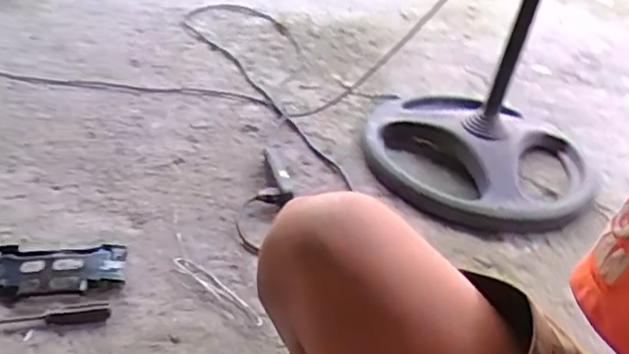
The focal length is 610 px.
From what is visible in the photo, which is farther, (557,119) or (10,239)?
(557,119)

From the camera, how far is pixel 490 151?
1258 millimetres

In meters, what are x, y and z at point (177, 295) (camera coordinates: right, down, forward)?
(-0.201, 0.173, 0.895)

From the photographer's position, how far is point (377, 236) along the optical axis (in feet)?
1.425

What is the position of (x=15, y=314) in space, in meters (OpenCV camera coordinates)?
(-0.403, 0.186, 0.828)

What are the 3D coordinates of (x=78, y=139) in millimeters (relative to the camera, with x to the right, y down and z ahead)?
(-463, -73, 1207)

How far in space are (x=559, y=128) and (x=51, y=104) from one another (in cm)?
119.2

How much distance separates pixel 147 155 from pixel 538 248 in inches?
29.60

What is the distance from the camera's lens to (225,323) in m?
0.861

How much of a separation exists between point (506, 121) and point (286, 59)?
644mm

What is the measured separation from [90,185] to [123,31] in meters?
0.664

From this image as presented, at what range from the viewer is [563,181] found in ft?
4.203

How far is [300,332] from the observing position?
1.352 ft

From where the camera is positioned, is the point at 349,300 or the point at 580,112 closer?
the point at 349,300

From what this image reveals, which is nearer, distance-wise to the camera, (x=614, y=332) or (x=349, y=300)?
(x=614, y=332)

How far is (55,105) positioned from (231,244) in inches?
22.14

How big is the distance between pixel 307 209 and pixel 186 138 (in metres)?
0.885

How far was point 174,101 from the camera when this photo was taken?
4.544 ft

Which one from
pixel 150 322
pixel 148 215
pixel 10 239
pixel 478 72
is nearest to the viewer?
pixel 150 322

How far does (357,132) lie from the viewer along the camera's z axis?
136.5 cm

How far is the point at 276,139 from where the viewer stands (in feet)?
4.234

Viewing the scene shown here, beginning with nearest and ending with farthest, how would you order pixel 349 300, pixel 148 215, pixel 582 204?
pixel 349 300, pixel 148 215, pixel 582 204

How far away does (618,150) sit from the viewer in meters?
1.424
